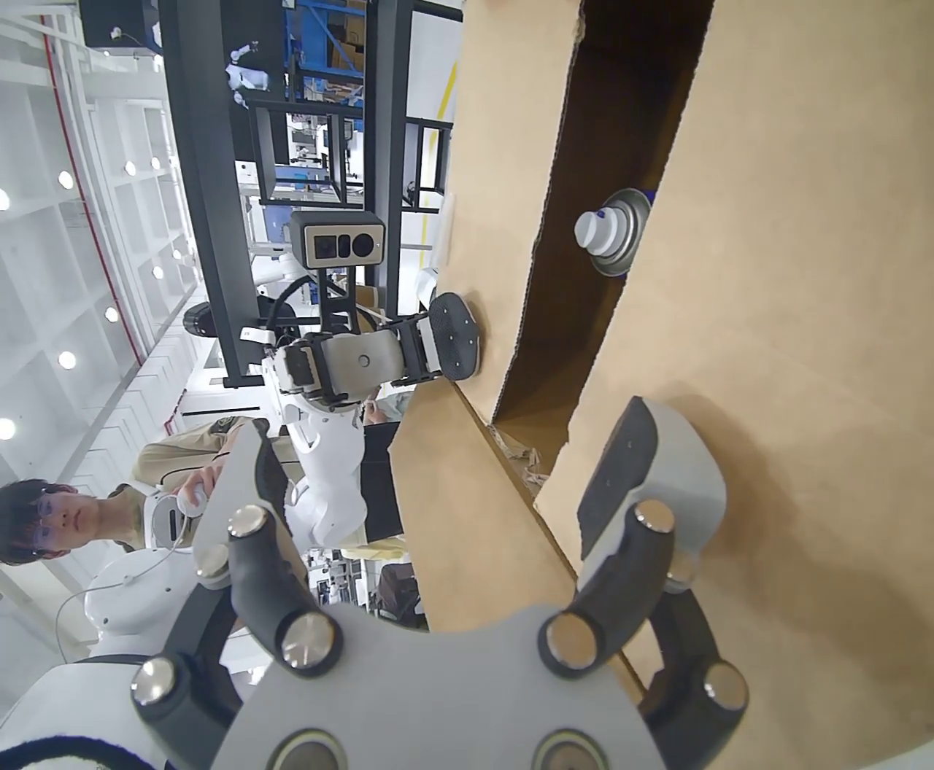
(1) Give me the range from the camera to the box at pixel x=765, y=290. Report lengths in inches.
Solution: 3.0in
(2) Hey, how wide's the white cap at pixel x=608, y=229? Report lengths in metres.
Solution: 0.026m
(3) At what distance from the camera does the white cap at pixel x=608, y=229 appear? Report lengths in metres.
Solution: 0.161m
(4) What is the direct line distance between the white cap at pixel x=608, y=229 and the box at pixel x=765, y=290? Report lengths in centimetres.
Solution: 9.9cm
